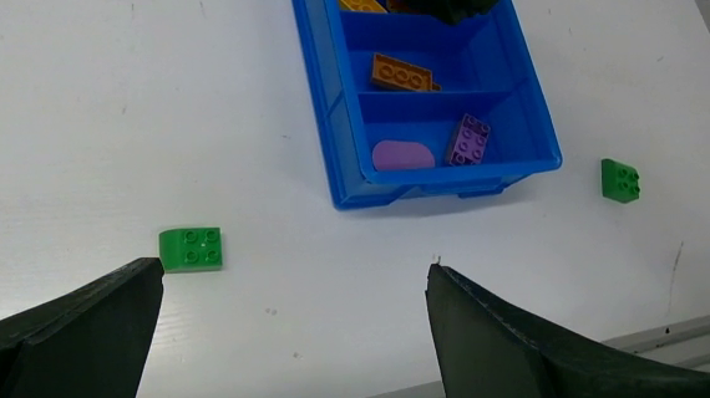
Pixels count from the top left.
Input: To list the green lego @ (188,250) after the brown lego @ (392,74) when naming things across the image from one edge to the other, which edge, right or left, do you begin at?
A) left
B) right
Output: B
Input: If the brown lego @ (392,74) rolls and bumps the green lego @ (188,250), does the green lego @ (188,250) get pushed left or right as the camera sees it?
A) left
B) right
Output: A
